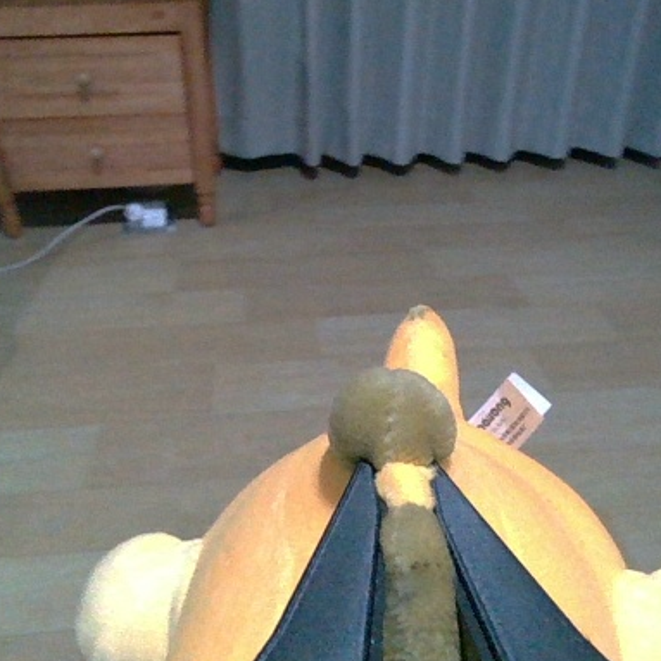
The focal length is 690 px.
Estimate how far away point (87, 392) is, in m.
1.021
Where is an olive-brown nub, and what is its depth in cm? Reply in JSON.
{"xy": [389, 416], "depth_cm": 9.5}
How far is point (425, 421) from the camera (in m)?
0.095
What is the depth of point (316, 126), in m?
1.701
